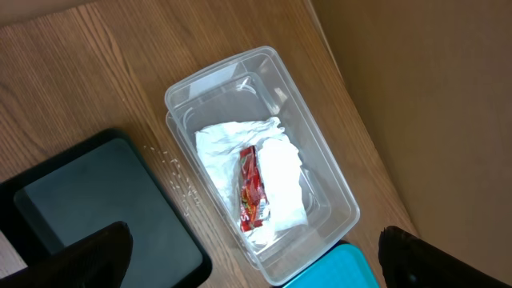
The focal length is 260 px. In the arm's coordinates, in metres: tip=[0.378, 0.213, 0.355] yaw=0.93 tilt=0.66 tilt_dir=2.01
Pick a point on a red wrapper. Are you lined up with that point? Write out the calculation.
Red wrapper: at (254, 211)
Where the gripper would land if it went straight down: (180, 188)
Gap right in the picture ≈ 0.110 m
Gap up in the picture ≈ -0.035 m
Picture right, in the arm's axes = (cos(yaw), sin(yaw)) = (cos(0.93), sin(0.93)) = (0.598, 0.802)
Picture up, in the arm's axes = (-sin(yaw), cos(yaw)) = (-0.802, 0.598)
Move = gap right · picture right + gap up · picture up = 0.110 · (0.598, 0.802) + (-0.035) · (-0.802, 0.598) = (0.094, 0.067) m
Target = tip + move = (0.378, 0.213) + (0.094, 0.067) = (0.472, 0.280) m
Distance to move = √(0.094² + 0.067²) = 0.115 m
Lined up (within 0.02 m)? 0.115 ≥ 0.02, so no
